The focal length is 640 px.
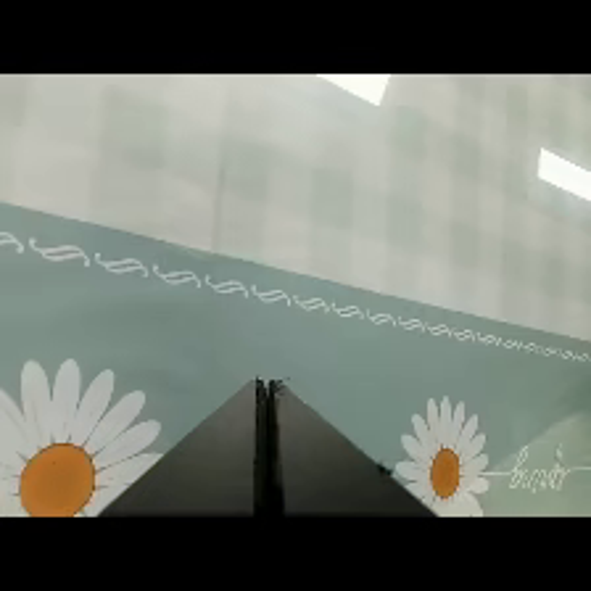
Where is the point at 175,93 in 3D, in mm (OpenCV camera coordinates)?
(-58, -124, 369)

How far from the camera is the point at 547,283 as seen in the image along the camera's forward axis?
618 mm

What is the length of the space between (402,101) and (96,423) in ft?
1.121

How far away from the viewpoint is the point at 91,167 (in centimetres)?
33.3

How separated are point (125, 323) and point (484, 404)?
0.334 meters

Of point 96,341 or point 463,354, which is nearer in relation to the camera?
point 96,341

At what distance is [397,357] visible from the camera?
47.4cm

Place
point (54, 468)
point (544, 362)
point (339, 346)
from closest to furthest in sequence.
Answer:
point (54, 468), point (339, 346), point (544, 362)

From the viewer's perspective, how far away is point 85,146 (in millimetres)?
332

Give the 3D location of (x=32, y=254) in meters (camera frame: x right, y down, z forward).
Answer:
(-0.119, -0.025, 0.311)

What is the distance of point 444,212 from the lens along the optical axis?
524mm

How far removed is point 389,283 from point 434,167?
4.55 inches

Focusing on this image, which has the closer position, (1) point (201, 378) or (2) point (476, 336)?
(1) point (201, 378)

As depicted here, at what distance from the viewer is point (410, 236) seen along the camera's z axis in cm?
49.4

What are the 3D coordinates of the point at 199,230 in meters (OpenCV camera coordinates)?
(-0.045, -0.044, 0.373)

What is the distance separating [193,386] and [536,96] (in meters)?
0.483

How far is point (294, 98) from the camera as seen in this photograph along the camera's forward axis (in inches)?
16.86

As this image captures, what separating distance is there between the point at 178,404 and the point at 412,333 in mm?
211

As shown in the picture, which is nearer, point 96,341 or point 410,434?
point 96,341

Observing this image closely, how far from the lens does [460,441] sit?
0.514 meters

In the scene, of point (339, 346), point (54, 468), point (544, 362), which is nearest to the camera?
point (54, 468)

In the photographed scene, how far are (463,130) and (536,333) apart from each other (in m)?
0.204

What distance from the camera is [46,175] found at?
0.318 meters
